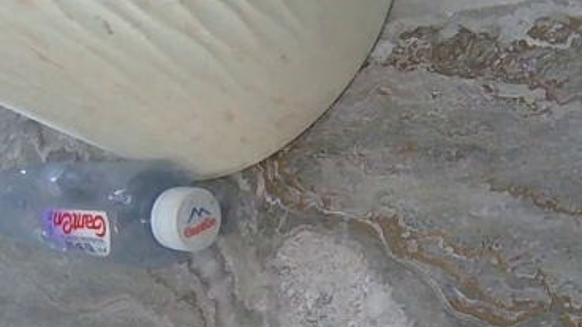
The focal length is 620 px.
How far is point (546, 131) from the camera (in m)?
0.256
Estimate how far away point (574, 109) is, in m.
0.253
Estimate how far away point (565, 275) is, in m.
0.227
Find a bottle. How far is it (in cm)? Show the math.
Pixel: (132, 212)
Edge pixels: (99, 256), (103, 163)
Apparent size = √((103 - 99)² + (256 - 163)²) = 93 px
True size ≈ 4.8 cm
Distance from the camera = focal length × true size / apparent size = 620 × 4.8 / 93 = 32.0 cm
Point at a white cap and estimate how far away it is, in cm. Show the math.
Pixel: (185, 212)
Edge pixels: (151, 218), (220, 218)
Apparent size = 220 - 151 = 69 px
True size ≈ 3.4 cm
Distance from the camera = focal length × true size / apparent size = 620 × 3.4 / 69 = 30.6 cm
